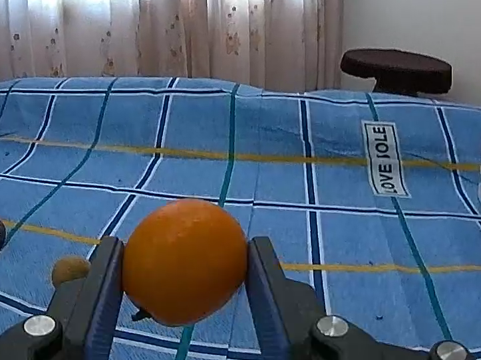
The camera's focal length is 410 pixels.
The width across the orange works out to 0.033 metres.
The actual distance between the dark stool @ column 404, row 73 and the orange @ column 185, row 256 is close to 2.007 metres.
